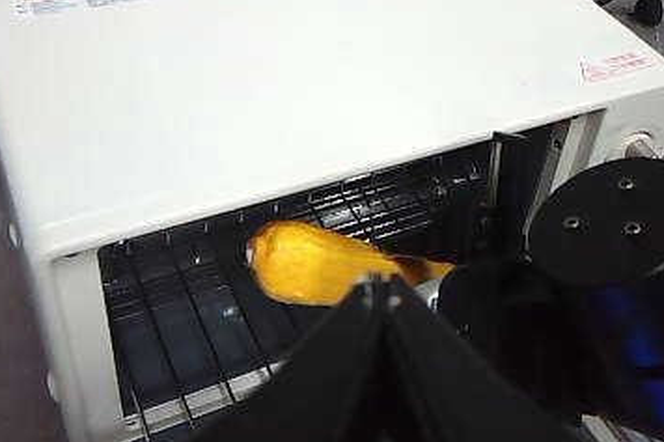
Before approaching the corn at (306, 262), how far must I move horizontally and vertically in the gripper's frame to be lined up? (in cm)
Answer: left by 4.1 centimeters; down by 14.9 centimeters
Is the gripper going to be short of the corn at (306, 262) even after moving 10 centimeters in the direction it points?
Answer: yep
